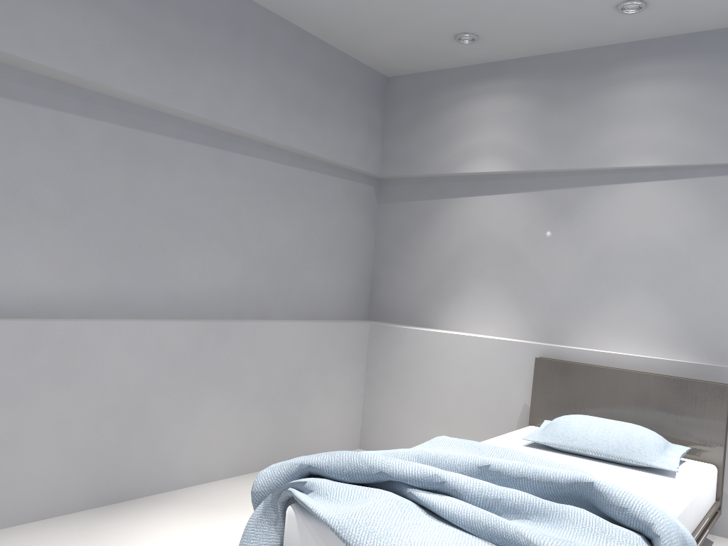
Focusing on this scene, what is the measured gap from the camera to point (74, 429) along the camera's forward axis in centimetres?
293

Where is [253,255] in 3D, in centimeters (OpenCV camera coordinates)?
(-68, -11, 391)

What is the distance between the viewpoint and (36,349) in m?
2.79

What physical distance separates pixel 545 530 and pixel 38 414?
7.19 feet

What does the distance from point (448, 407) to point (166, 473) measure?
182 cm

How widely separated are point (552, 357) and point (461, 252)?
99 cm

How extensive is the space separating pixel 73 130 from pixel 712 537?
3837 mm

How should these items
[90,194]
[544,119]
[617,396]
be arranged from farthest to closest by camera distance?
[544,119]
[617,396]
[90,194]

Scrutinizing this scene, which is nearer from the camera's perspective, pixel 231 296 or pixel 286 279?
pixel 231 296

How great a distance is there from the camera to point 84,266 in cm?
305

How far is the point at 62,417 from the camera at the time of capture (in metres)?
2.89

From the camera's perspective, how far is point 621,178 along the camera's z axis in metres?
3.79

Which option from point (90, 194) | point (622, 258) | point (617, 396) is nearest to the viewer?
point (90, 194)

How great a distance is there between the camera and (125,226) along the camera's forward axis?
321 cm

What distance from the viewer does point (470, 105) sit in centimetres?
435

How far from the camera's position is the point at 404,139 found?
4646 mm

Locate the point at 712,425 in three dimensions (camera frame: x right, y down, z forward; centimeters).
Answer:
(178, 78, 322)

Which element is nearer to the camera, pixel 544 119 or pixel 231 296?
pixel 231 296

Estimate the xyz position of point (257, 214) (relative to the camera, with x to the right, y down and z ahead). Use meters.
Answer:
(-0.66, -0.36, 3.91)

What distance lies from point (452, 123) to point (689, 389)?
2.28m

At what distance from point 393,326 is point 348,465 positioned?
7.44 feet

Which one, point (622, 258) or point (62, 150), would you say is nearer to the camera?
point (62, 150)

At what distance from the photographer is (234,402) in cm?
364
